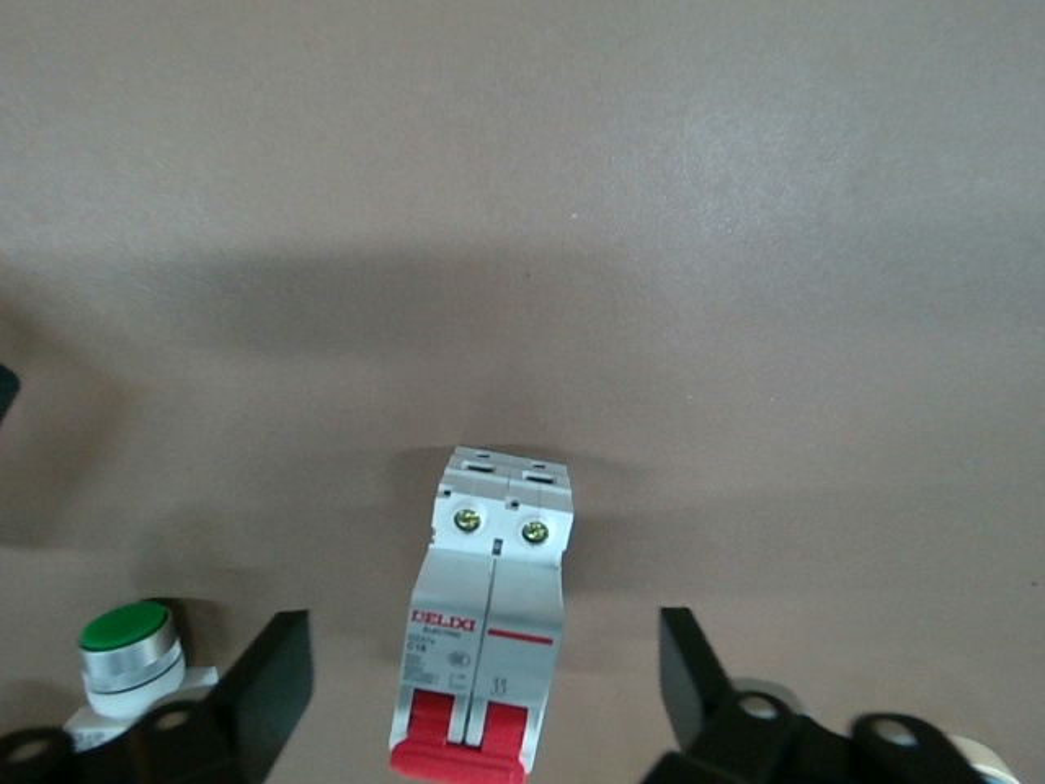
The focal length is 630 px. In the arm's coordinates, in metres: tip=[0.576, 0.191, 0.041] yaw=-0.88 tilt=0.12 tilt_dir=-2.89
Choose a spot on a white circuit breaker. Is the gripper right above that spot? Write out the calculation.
White circuit breaker: at (484, 621)
Going straight down, the gripper lands at: (484, 624)
Gap right in the image: about 0.001 m
Gap up in the image: about 0.009 m
Image right, in the arm's axes = (cos(yaw), sin(yaw)) = (cos(-0.88), sin(-0.88)) = (0.637, -0.771)
Image up, in the arm's axes = (-sin(yaw), cos(yaw)) = (0.771, 0.637)
Move = gap right * image right + gap up * image up = 0.001 * (0.637, -0.771) + 0.009 * (0.771, 0.637) = (0.008, 0.005) m
Goal = tip + move = (0.576, 0.191) + (0.008, 0.005) = (0.584, 0.196) m
Distance to move = sqrt(0.008^2 + 0.005^2) = 0.009 m
Lined up (within 0.02 m)? 0.009 < 0.02, so yes
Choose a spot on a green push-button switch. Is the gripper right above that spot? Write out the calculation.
Green push-button switch: at (128, 624)
Going straight down, the gripper lands at: (484, 624)
Gap right in the image: about -0.123 m
Gap up in the image: about -0.025 m
Image right, in the arm's axes = (cos(yaw), sin(yaw)) = (cos(-0.88), sin(-0.88)) = (0.637, -0.771)
Image up, in the arm's axes = (-sin(yaw), cos(yaw)) = (0.771, 0.637)
Move = gap right * image right + gap up * image up = -0.123 * (0.637, -0.771) + (-0.025) * (0.771, 0.637) = (-0.098, 0.079) m
Goal = tip + move = (0.576, 0.191) + (-0.098, 0.079) = (0.478, 0.270) m
Distance to move = sqrt((-0.098)^2 + 0.079^2) = 0.126 m
Lined up (within 0.02 m)? 0.126 >= 0.02, so no
